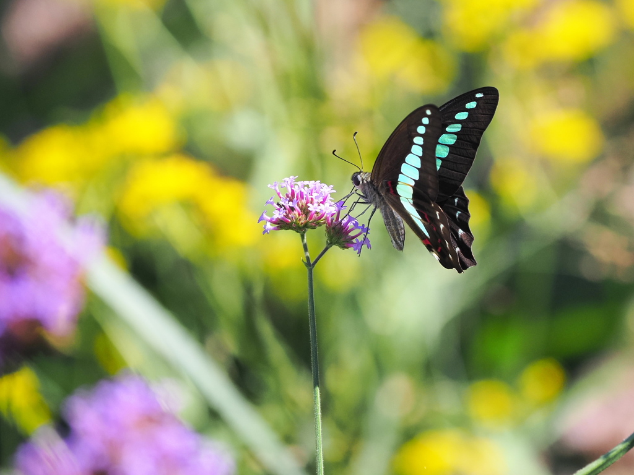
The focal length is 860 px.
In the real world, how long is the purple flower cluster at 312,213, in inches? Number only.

1.0

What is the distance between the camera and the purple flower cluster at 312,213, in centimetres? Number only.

20.5

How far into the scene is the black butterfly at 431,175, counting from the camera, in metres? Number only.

0.222

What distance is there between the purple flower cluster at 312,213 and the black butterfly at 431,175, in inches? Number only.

1.4

